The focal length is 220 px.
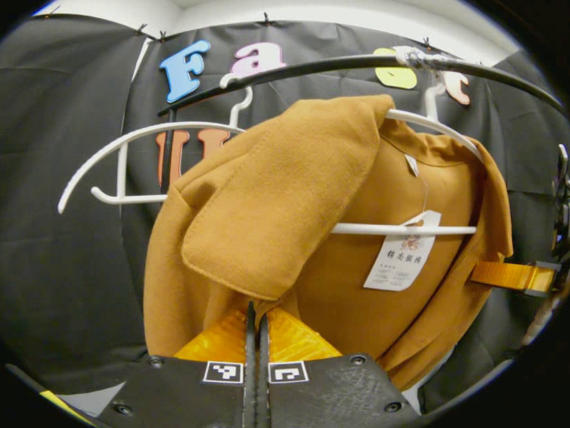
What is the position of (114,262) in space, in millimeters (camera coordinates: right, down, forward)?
(-675, 231, 679)

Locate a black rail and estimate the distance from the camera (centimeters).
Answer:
[335,66], 16.9 centimeters

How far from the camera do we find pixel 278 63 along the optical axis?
64.9cm

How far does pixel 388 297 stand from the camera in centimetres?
16.7

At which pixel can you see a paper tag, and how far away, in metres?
(403,259), 0.153 metres

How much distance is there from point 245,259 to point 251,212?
0.022m

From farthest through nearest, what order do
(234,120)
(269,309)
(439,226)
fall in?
(234,120), (439,226), (269,309)

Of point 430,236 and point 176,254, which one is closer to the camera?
point 176,254

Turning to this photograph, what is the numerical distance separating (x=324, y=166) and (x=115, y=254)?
930 mm

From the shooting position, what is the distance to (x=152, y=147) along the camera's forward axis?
71.5cm

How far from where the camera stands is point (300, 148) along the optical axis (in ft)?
0.323

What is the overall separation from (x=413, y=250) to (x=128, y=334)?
117.1 cm

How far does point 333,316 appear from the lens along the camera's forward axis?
0.535ft

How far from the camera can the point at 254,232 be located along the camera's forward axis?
0.294 feet

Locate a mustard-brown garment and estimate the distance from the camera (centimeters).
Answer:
(266, 217), 9.2 centimeters

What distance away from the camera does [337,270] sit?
15.3 cm

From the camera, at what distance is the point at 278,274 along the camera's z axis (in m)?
0.087

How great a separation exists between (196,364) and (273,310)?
0.218 ft

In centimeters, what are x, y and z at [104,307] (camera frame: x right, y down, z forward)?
(-73.1, 45.9, 61.2)

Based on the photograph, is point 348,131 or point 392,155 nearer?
point 348,131

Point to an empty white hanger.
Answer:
(122, 172)
